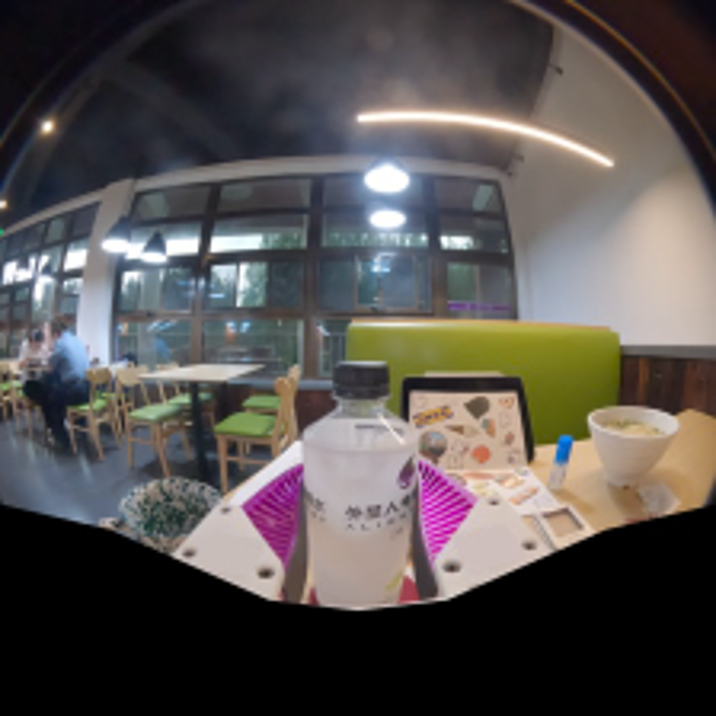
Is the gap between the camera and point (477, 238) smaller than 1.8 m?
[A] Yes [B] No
B
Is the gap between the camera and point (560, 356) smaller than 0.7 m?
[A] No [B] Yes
A
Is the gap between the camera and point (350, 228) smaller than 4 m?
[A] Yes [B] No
A
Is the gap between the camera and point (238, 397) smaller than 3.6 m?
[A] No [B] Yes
B
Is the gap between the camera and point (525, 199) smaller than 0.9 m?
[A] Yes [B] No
B
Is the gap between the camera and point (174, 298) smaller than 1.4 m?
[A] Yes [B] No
B
